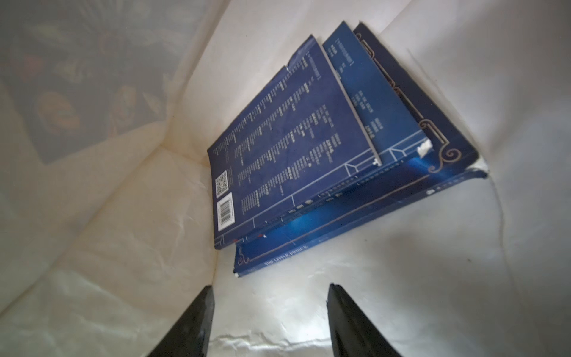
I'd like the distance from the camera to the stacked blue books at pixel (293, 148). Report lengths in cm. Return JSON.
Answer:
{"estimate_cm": 17.8}
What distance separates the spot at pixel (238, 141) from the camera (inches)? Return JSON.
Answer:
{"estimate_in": 9.3}
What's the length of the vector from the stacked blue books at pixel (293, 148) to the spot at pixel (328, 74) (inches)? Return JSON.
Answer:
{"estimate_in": 2.5}
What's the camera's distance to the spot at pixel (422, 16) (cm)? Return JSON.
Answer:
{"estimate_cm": 14.6}
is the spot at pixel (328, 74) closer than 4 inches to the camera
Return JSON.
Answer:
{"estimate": false}
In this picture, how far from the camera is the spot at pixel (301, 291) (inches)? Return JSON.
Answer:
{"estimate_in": 6.8}
